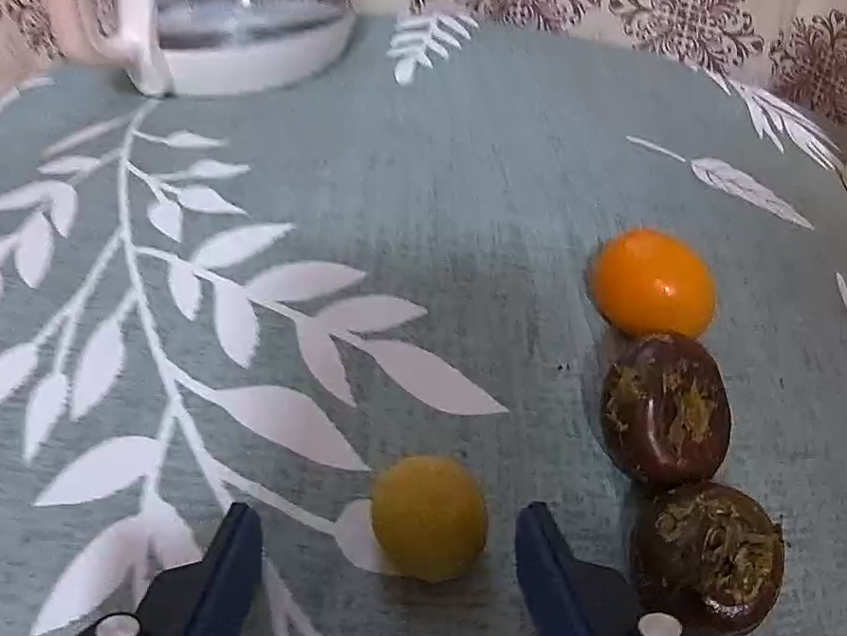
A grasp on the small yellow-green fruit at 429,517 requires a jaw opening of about 2.5cm.
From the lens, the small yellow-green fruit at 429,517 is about 11.9cm away.
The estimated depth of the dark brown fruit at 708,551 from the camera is 11.3cm.
